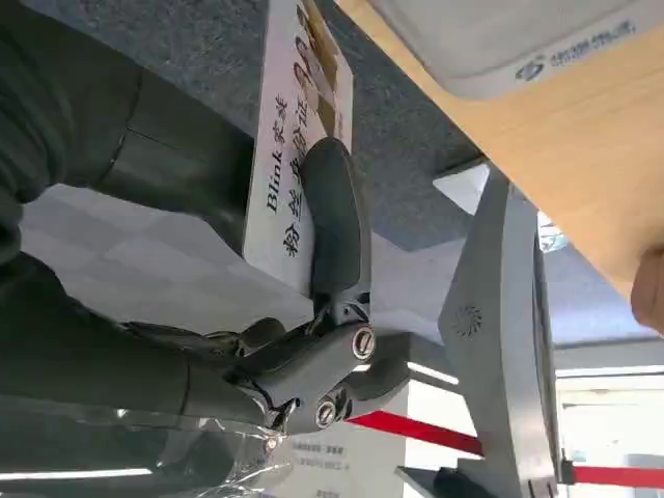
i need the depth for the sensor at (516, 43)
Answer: ~146 millimeters
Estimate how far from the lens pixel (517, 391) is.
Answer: ~1148 millimeters
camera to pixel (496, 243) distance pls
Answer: ~1303 millimeters
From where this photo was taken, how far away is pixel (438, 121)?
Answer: ~1240 millimeters
